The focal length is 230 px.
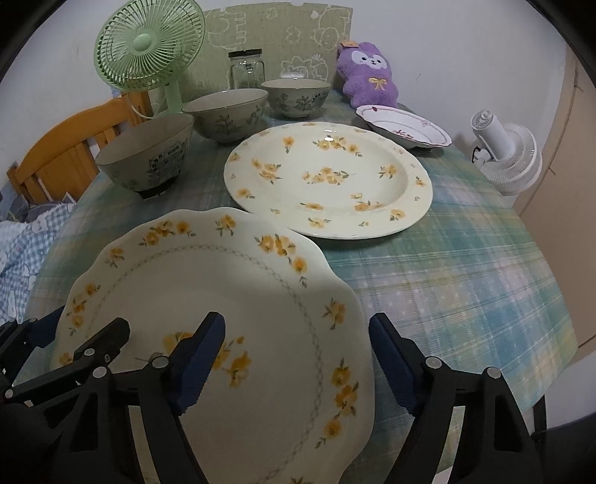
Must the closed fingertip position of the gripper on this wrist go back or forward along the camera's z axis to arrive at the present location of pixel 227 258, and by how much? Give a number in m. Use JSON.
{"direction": "forward", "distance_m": 0.027}

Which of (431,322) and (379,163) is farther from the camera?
(379,163)

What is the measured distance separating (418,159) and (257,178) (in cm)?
25.1

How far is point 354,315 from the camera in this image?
0.112 m

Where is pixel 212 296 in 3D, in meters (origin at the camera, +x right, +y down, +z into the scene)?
(-0.057, 0.028, 0.146)

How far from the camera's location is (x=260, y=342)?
0.418 feet

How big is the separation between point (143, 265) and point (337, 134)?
0.852 ft

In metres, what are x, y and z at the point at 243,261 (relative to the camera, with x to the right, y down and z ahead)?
(-0.036, 0.005, 0.154)

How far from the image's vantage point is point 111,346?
3.64 inches

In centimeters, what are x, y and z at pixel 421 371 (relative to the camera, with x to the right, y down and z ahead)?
(4.5, 4.2, 6.7)

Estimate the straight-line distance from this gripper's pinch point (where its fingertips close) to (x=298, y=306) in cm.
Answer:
0.7

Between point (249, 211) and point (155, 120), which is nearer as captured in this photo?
point (249, 211)

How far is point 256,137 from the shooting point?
24.0 cm

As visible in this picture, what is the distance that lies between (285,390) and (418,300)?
115 millimetres

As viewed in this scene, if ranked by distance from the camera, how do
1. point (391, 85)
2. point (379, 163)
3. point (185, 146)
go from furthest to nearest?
point (391, 85), point (379, 163), point (185, 146)

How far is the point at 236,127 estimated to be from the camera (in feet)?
0.863

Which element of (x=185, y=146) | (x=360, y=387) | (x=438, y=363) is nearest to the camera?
(x=438, y=363)

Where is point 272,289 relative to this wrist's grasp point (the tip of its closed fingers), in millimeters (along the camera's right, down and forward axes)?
(-16, -15, 13)

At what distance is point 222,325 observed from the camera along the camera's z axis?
10.6 centimetres

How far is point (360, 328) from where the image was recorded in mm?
108

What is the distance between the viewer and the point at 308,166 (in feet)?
0.800

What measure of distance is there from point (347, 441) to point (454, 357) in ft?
0.340

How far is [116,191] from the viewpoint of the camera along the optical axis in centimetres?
24.5

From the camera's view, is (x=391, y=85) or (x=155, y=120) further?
(x=391, y=85)

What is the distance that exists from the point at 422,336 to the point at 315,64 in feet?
2.087

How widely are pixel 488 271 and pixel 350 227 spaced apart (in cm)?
15.9

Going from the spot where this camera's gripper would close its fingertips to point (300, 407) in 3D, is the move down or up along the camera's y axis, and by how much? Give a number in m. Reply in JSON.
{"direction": "down", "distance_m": 0.042}
